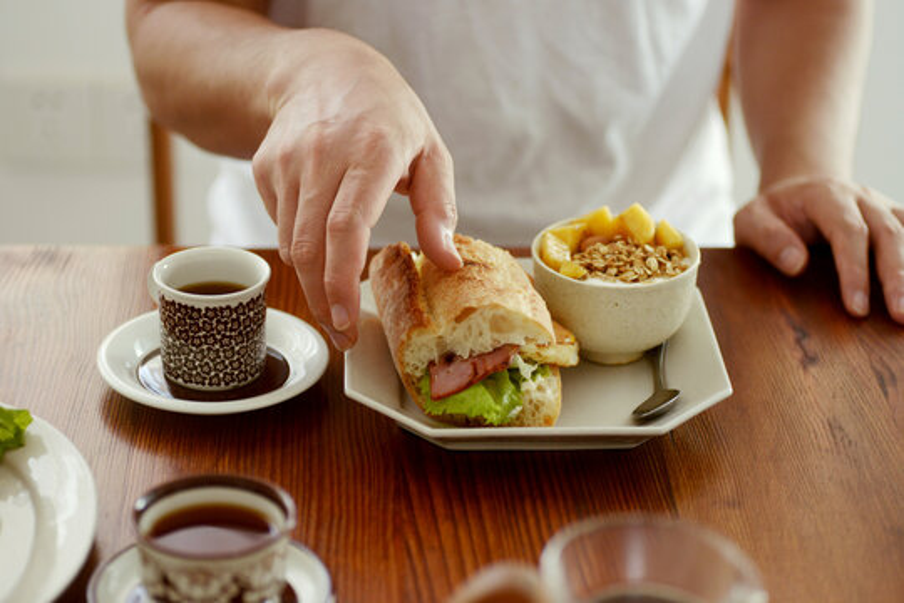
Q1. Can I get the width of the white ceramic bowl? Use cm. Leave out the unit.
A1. 9.0

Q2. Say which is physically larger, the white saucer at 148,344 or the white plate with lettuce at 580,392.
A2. white plate with lettuce

